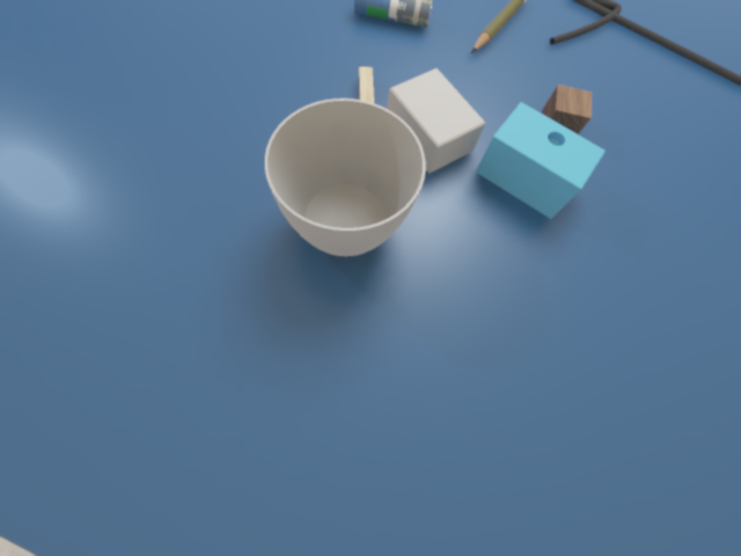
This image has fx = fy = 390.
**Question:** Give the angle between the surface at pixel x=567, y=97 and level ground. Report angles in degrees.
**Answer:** Approximately 0 deg

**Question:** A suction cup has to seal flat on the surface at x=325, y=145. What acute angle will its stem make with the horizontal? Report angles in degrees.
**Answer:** Approximately 13 deg

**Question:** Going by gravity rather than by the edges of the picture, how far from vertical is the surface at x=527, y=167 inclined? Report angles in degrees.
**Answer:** Approximately 0 deg

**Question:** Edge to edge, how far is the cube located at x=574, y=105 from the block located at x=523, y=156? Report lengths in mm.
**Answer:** Approximately 26 millimeters

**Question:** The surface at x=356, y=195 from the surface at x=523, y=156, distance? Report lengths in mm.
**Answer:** Approximately 122 millimeters

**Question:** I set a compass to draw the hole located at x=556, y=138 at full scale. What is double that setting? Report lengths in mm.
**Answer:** Approximately 13 millimeters

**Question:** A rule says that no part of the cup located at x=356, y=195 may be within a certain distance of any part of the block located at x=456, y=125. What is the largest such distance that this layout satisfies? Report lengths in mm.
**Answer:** Approximately 38 millimeters

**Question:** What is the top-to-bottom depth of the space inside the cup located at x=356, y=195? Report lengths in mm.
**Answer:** Approximately 65 millimeters

